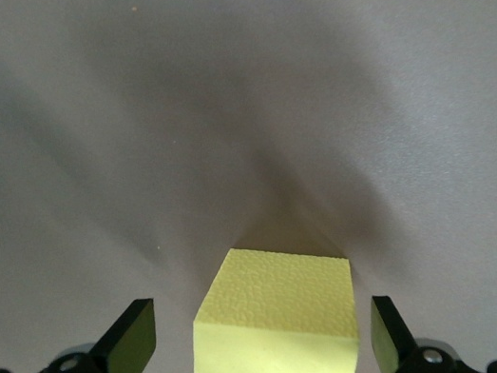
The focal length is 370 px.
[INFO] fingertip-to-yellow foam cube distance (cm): 4
